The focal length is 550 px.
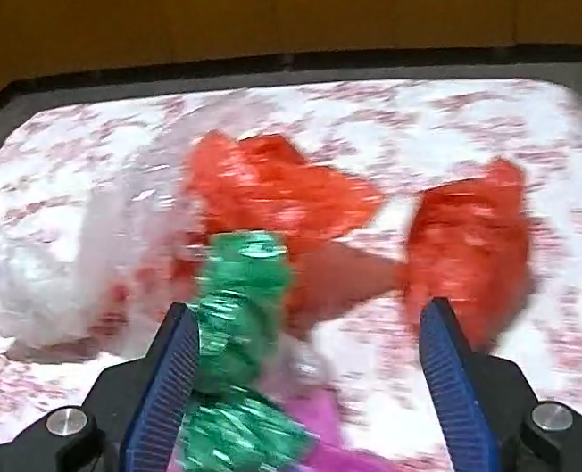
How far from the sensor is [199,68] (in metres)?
1.856

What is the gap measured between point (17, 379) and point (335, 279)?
7.46 inches

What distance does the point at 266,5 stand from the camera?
5.338 feet

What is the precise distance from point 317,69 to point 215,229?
158.4 cm

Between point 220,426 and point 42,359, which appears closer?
point 220,426

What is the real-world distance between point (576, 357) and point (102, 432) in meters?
0.228

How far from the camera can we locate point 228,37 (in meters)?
1.720

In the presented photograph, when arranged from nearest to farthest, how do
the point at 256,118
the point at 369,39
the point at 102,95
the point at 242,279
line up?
the point at 242,279 < the point at 256,118 < the point at 369,39 < the point at 102,95

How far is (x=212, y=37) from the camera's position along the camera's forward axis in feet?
5.677

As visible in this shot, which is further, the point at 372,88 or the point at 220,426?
the point at 372,88

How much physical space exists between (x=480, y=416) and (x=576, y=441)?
0.65 inches

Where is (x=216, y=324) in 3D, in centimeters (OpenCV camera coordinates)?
(-2.6, 3.1, 19.0)

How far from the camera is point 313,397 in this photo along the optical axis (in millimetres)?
202

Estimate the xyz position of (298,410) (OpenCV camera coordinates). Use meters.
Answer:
(0.002, 0.065, 0.199)

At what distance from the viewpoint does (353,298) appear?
0.961 feet

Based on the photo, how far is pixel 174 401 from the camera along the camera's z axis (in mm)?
102

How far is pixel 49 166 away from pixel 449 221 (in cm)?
36.2

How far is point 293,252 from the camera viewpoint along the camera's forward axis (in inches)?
10.47

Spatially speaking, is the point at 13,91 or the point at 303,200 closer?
the point at 303,200

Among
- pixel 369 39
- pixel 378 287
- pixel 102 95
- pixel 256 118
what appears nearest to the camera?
pixel 378 287

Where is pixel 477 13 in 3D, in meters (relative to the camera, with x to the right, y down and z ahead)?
(0.569, -0.669, 1.515)

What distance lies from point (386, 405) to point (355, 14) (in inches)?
61.51

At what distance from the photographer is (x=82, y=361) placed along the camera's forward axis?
0.282 meters
